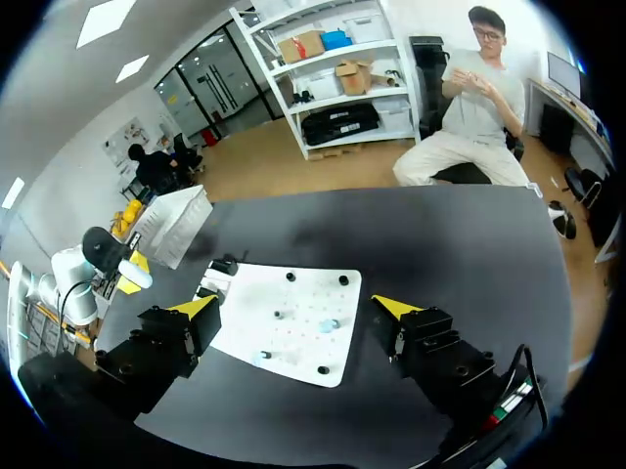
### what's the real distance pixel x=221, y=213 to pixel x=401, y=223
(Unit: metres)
approx. 0.44 metres

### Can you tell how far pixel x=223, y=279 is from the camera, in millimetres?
approx. 356 millimetres

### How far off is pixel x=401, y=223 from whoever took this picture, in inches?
approx. 12 inches

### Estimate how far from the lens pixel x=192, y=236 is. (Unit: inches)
approx. 20 inches

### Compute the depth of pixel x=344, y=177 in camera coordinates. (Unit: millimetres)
approx. 1647 millimetres

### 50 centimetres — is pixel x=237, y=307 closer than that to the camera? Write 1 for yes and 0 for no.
1

